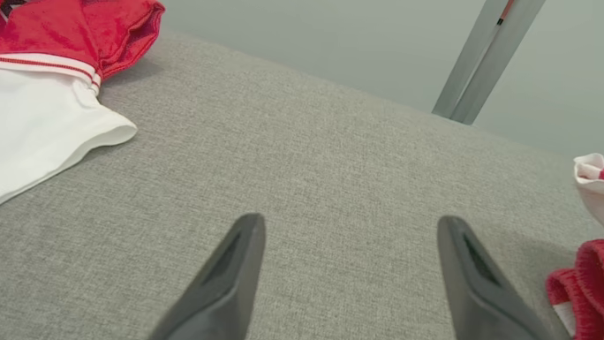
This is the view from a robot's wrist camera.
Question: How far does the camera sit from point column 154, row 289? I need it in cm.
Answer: 18.8

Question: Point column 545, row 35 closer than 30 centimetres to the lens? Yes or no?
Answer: no

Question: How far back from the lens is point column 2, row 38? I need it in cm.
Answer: 27.0

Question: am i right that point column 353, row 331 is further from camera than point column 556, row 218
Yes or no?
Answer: no

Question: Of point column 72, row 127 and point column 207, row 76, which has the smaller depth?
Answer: point column 72, row 127

